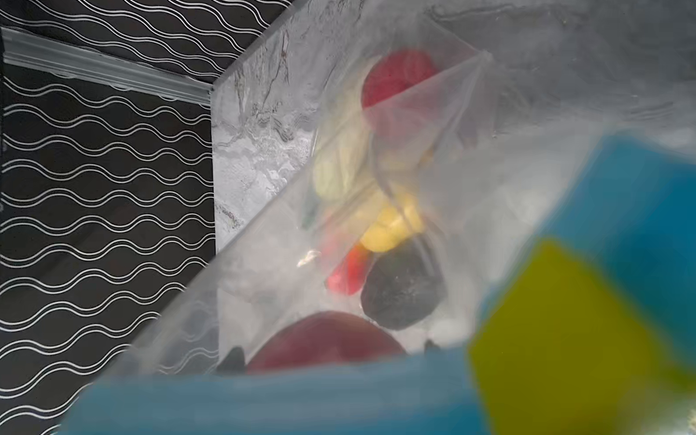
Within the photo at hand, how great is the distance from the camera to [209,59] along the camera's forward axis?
0.519m

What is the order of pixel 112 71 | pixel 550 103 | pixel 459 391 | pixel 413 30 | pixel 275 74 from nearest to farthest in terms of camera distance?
pixel 459 391 < pixel 550 103 < pixel 413 30 < pixel 275 74 < pixel 112 71

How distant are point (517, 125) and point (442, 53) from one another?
0.083 m

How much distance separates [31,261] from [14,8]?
13.22 inches

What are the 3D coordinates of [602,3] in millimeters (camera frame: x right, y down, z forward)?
(148, -117, 170)

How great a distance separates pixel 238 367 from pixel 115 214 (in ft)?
1.575

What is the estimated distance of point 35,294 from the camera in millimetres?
422

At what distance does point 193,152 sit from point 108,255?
234mm

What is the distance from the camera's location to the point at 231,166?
0.503 m

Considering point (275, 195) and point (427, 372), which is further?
point (275, 195)

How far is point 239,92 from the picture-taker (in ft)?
1.565

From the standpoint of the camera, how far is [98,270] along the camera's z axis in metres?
0.477

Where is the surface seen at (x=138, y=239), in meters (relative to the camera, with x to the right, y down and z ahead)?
(-0.380, 0.036, 0.520)

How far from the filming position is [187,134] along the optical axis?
592 mm

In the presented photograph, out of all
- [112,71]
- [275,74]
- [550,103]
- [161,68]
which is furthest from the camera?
[161,68]

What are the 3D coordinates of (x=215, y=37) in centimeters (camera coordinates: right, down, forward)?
(-22.3, -28.3, 46.3)

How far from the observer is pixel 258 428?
0.250 ft

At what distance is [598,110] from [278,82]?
350 millimetres

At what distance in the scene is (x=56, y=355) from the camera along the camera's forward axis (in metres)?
0.436

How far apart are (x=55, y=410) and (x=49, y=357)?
0.071m

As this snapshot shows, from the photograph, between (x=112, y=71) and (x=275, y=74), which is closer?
(x=275, y=74)

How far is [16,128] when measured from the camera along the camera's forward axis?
41.4cm

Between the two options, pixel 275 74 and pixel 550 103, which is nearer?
pixel 550 103
